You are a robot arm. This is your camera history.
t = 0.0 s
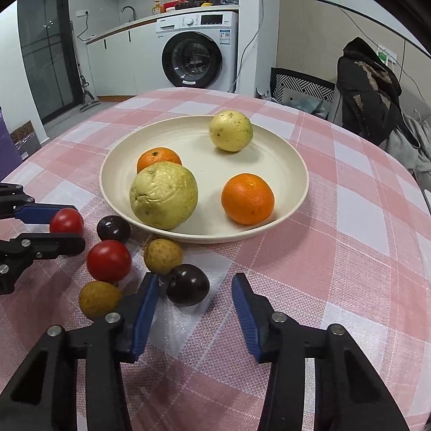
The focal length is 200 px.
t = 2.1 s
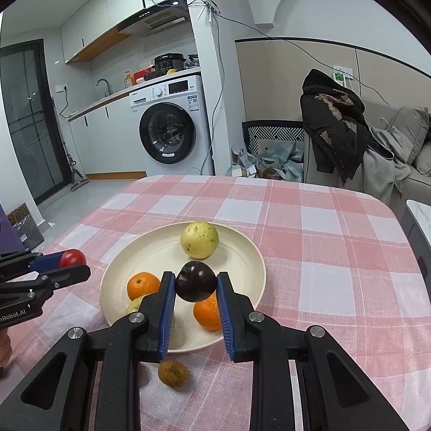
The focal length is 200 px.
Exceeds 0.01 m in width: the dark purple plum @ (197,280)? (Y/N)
Y
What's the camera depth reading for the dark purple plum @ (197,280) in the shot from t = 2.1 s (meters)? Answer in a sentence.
The estimated depth of the dark purple plum @ (197,280) in the shot from t = 2.1 s from the camera is 0.113 m.
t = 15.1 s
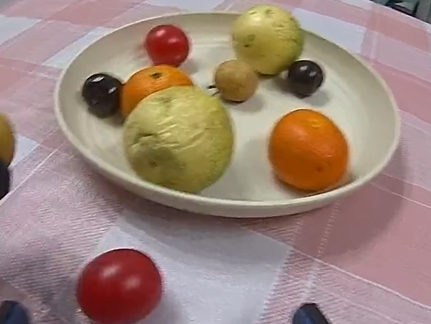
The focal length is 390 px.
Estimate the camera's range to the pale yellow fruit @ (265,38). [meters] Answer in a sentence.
Relative to the camera, the pale yellow fruit @ (265,38) sits at a depth of 0.213 m.
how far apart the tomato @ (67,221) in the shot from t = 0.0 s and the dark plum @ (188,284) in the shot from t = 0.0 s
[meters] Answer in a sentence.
The vector from the tomato @ (67,221) in the shot from t = 0.0 s to the dark plum @ (188,284) in the shot from t = 0.0 s has a length of 0.104 m.
